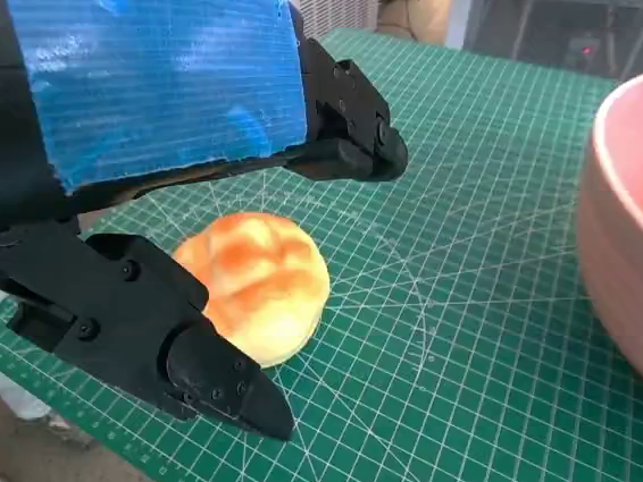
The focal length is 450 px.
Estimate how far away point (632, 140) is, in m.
0.206
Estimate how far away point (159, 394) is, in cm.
8.6
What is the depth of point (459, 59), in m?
0.411
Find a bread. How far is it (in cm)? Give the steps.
Pixel: (261, 269)
Endpoints: (220, 219), (303, 345)
Span in pixels = √((303 - 220)² + (345 - 219)²) = 151 px
Real span ≈ 7.0 cm
Depth = focal length × real span / span in pixels = 450 × 7.0 / 151 = 20.9 cm
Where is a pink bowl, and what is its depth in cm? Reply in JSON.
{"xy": [625, 254], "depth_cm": 14.5}
